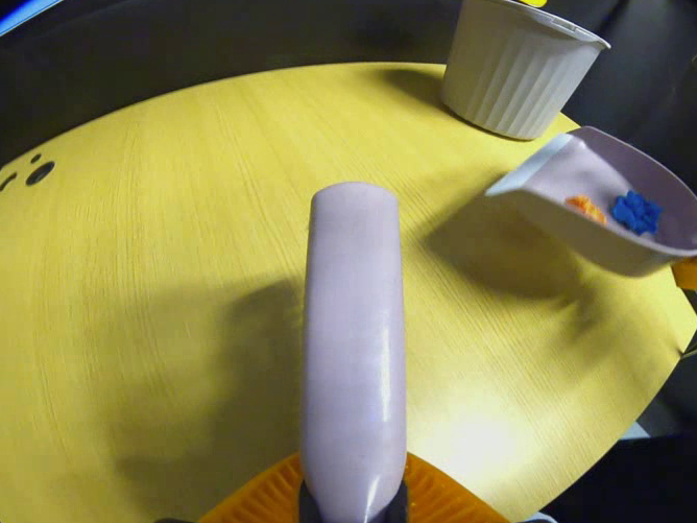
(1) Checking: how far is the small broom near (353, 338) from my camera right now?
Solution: It's about 4.4 inches away.
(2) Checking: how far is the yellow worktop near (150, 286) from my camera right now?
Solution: It's about 8.4 inches away.
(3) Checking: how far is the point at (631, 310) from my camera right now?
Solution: It's about 9.7 inches away.
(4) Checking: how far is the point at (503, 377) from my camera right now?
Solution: It's about 7.9 inches away.
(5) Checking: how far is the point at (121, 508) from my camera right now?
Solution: It's about 4.6 inches away.
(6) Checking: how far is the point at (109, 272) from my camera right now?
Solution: It's about 8.5 inches away.
